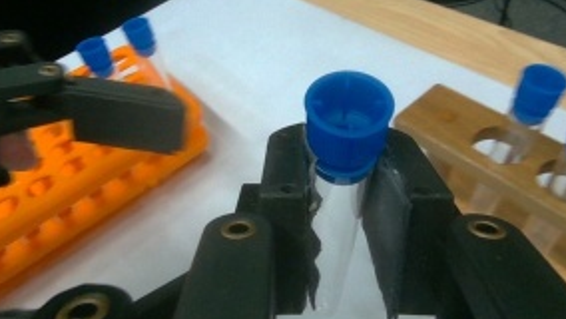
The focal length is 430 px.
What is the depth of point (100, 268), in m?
0.276
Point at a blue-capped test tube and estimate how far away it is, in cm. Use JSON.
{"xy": [543, 84], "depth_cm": 15.5}
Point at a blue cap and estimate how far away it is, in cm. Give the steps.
Position in the image: (349, 102)
Opposite edges: (349, 72), (349, 182)
Apparent size = 182 - 72 = 110 px
True size ≈ 2.0 cm
Distance from the camera = focal length · true size / apparent size = 430 · 2.0 / 110 = 7.8 cm
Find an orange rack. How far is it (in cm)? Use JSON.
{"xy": [22, 218], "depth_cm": 25.1}
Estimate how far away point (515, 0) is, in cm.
151.2
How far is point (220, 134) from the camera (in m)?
0.344
